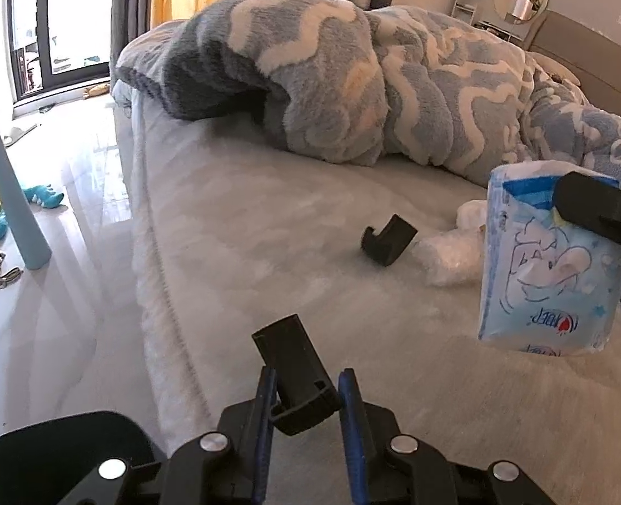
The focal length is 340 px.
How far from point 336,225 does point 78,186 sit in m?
1.066

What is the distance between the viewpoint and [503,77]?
348 mm

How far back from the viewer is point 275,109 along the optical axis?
0.905ft

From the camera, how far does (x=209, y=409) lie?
0.142 metres

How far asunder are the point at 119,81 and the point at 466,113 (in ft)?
3.900

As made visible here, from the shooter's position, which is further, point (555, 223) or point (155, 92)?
point (155, 92)

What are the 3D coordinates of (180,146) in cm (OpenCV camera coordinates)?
(-12.4, -10.5, 30.3)

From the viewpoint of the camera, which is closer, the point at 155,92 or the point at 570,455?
the point at 570,455

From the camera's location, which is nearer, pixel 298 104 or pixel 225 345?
pixel 225 345

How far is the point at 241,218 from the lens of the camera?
0.227 metres

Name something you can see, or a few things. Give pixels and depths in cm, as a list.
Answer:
- blue patterned fleece blanket (365, 89): 25.9 cm
- small black plastic bracket (289, 356): 11.7 cm
- grey bed (253, 233): 21.7 cm

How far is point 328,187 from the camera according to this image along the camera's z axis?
0.277m

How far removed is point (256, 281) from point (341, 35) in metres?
0.201

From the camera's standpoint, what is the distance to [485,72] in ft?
1.129

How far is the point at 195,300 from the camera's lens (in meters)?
0.183

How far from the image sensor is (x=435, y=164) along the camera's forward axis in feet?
1.175

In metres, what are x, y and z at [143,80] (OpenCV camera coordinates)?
(-0.224, -0.241, 0.384)

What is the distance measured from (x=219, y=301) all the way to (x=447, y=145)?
0.277 meters
